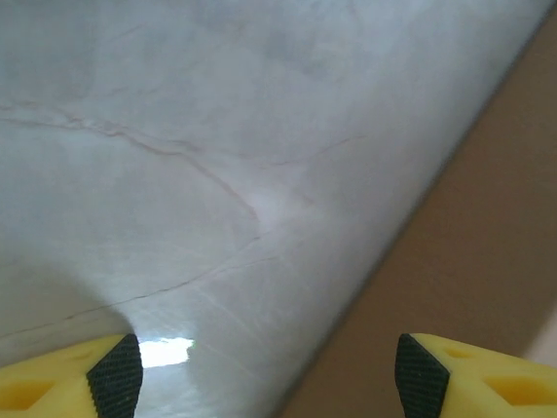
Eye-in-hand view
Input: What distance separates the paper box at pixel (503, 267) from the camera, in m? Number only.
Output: 0.102
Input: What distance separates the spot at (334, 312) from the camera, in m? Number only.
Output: 0.131
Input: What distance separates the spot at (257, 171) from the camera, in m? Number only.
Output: 0.094
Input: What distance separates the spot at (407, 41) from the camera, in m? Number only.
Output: 0.107
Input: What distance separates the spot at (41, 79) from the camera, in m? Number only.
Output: 0.063
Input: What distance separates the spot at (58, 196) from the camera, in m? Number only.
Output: 0.071
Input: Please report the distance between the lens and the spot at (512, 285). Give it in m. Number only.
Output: 0.098
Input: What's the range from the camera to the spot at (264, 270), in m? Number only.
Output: 0.107
